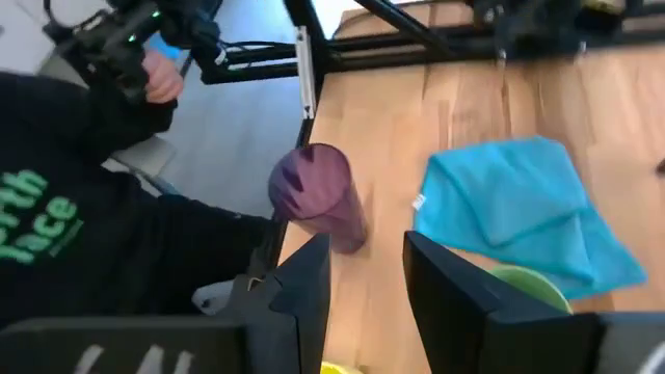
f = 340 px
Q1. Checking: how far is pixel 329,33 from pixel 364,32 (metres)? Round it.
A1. 0.07

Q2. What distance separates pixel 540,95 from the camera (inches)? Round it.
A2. 20

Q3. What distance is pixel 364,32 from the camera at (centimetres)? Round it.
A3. 66

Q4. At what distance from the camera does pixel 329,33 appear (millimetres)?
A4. 680

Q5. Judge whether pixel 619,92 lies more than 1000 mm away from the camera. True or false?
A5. False.

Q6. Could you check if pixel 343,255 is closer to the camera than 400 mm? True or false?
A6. False.

